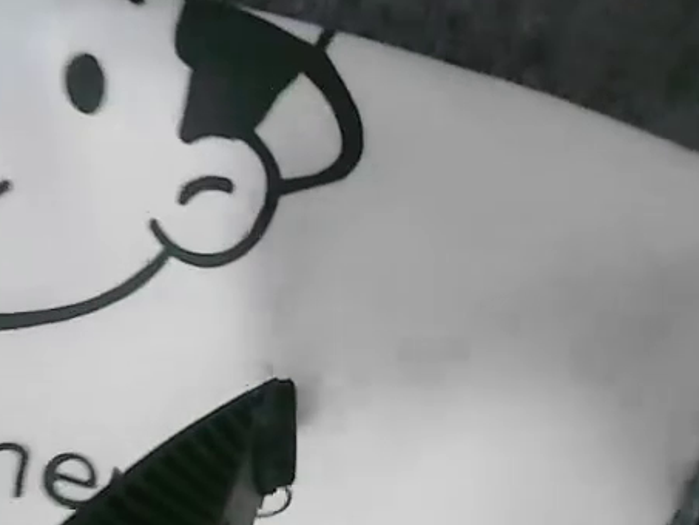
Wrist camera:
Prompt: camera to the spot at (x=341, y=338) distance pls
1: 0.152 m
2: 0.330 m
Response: 1

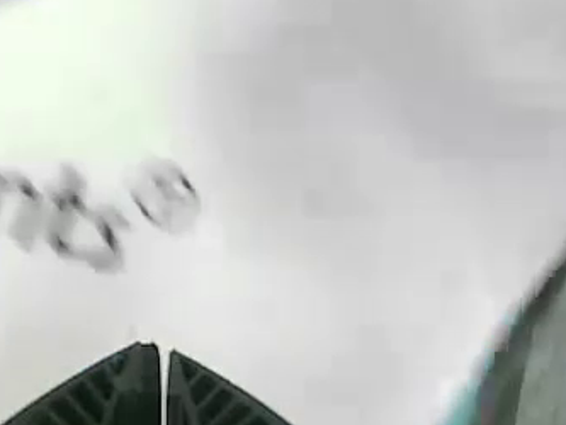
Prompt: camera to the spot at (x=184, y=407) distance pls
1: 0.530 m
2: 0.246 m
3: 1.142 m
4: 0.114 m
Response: 4

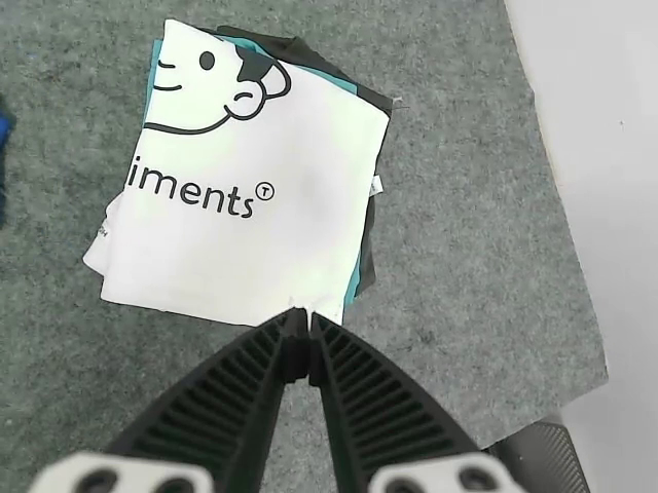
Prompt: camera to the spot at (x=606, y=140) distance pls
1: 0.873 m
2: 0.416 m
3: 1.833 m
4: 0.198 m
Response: 2

